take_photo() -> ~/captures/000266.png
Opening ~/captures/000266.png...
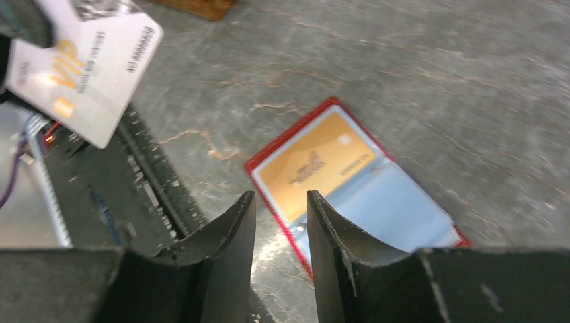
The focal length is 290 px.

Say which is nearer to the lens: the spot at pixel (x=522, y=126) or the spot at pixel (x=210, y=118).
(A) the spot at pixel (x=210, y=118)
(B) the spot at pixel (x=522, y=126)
B
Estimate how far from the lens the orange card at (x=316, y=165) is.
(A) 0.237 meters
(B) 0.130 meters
A
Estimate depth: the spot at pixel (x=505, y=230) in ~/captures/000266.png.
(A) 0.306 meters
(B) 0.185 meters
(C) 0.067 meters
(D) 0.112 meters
B
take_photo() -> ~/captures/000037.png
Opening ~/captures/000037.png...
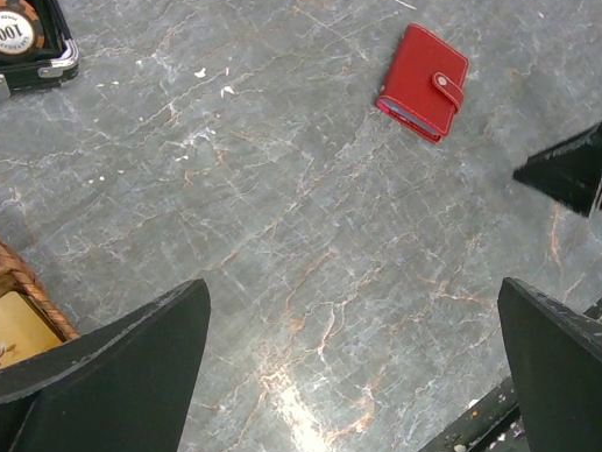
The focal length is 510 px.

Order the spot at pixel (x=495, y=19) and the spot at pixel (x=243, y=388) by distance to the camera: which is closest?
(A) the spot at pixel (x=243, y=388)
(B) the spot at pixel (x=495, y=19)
A
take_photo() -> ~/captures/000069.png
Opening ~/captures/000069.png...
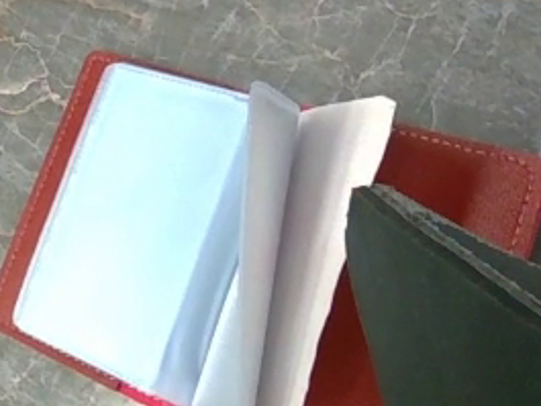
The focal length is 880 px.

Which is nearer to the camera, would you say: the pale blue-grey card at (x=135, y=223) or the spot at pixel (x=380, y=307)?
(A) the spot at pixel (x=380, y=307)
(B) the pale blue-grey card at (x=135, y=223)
A
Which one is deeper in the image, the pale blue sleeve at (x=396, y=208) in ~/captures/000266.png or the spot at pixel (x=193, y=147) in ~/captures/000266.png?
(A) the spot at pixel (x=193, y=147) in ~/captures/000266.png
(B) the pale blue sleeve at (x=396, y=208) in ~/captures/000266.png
A
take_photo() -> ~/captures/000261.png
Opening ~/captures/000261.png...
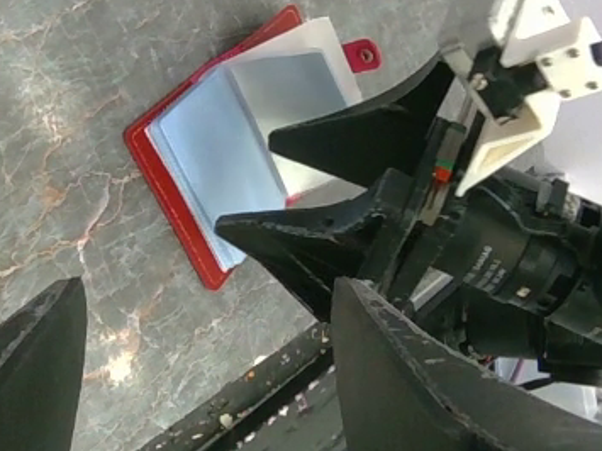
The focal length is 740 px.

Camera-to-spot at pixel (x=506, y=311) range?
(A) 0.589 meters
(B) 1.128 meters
A
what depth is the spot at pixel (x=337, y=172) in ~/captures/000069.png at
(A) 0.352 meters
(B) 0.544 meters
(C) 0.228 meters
C
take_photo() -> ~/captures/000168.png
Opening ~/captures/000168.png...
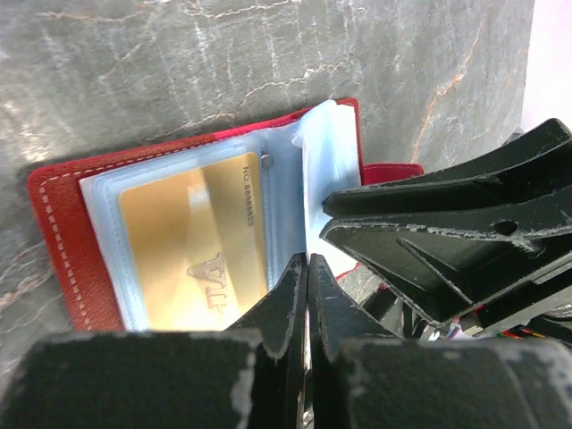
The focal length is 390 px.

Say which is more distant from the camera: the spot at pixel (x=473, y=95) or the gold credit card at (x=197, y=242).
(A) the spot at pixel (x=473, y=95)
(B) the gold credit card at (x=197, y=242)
A
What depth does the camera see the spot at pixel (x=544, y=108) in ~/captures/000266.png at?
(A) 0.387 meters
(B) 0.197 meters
B
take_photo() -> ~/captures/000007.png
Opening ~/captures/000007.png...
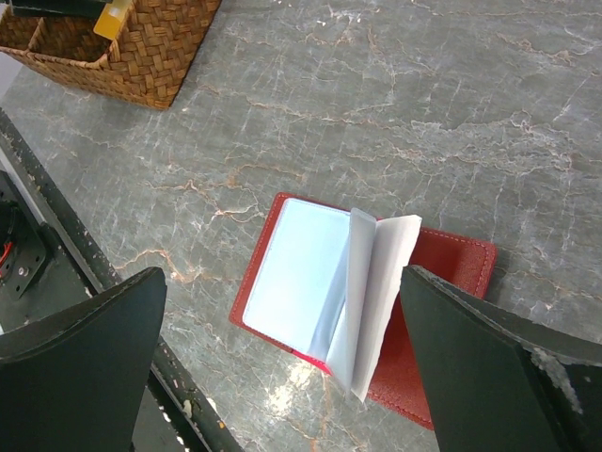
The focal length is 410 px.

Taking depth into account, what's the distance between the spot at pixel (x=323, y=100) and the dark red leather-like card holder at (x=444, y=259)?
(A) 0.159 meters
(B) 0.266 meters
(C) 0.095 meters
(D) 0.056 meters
A
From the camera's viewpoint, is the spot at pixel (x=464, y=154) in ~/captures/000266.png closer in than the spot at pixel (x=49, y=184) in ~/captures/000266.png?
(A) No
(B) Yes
B
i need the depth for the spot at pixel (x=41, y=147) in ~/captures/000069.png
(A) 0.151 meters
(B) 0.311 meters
B
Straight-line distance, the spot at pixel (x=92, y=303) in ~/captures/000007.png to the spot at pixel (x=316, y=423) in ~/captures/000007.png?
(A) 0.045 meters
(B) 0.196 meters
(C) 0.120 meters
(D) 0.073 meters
B
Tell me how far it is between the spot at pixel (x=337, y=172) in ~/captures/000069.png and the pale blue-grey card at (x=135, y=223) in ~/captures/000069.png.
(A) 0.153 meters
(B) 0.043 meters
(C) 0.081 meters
C
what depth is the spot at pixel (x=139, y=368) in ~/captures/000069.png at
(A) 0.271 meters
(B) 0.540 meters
A
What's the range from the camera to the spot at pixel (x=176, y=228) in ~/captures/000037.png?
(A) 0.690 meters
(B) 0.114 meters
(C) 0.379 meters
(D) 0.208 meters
C
